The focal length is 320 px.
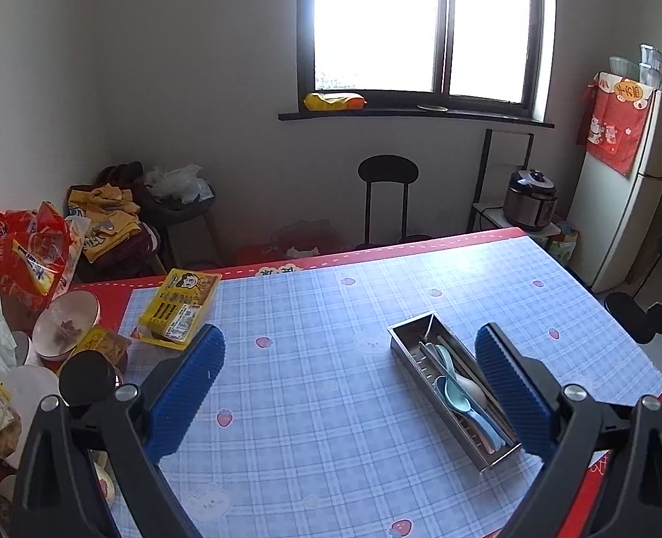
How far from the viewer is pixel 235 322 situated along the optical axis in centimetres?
57.1

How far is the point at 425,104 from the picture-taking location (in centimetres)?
133.7

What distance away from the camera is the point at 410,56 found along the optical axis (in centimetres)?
120.3

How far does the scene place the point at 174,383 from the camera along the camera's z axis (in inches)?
3.22

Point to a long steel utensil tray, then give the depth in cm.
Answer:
(405, 356), 47.7 cm

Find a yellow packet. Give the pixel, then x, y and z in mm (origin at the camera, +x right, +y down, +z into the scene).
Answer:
(180, 307), at (-281, 75, 538)

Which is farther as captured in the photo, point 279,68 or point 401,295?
point 279,68

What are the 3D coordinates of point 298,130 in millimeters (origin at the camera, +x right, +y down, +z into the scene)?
(-139, -567, 1203)

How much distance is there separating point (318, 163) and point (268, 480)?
3.976ft

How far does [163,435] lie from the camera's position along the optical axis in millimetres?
71

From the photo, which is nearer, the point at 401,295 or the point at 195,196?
the point at 401,295

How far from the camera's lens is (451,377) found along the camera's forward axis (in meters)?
0.431

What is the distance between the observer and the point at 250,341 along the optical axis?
53.5 centimetres

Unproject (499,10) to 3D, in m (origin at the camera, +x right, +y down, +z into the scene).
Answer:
(0.893, -1.370, 1.074)

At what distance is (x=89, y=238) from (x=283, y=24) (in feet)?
3.355

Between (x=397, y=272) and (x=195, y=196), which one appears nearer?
(x=397, y=272)

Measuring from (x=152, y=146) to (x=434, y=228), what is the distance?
1476 mm

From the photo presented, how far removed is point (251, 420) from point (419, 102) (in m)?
1.478

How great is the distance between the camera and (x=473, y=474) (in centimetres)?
33.0
